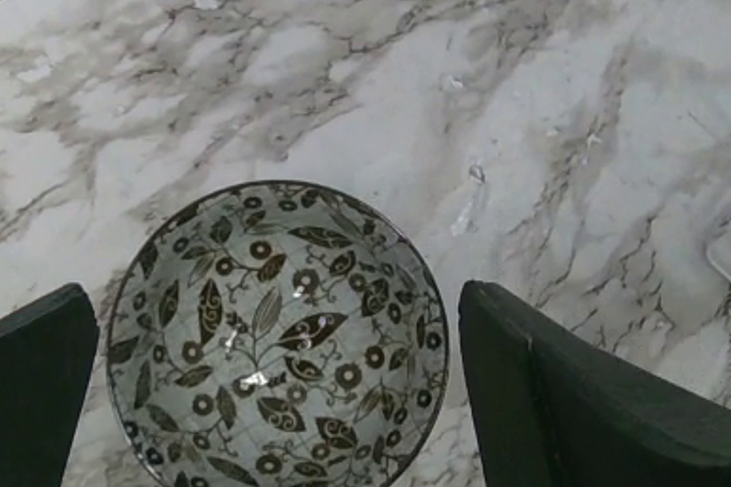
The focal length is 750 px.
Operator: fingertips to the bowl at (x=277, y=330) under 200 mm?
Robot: yes
